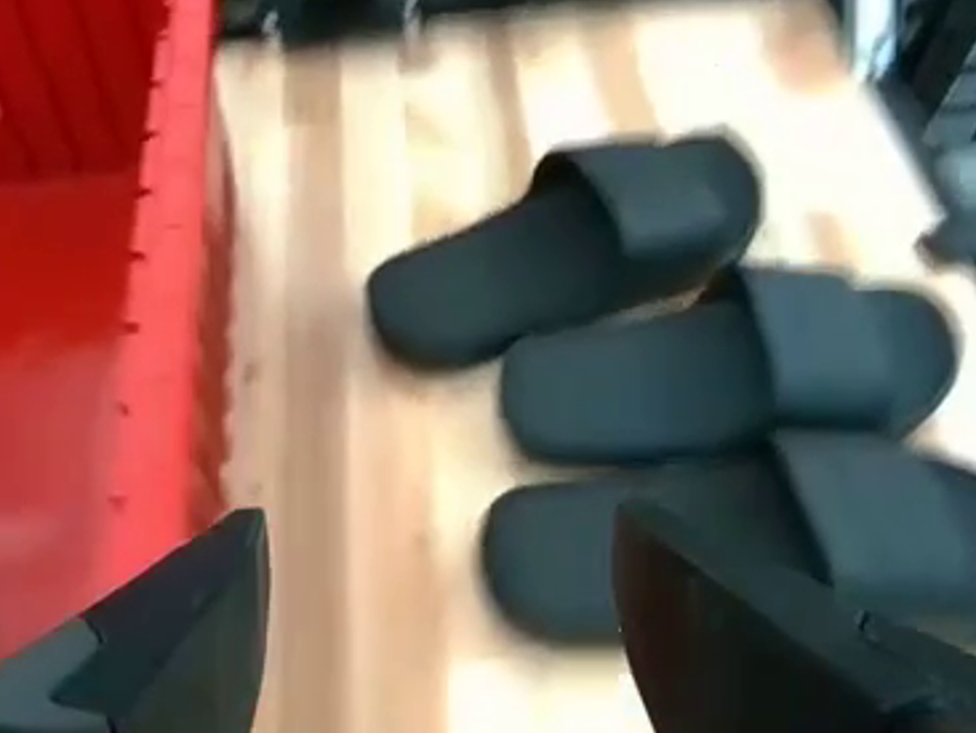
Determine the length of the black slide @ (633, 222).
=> 9.7 inches
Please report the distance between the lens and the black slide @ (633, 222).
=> 18.5 inches
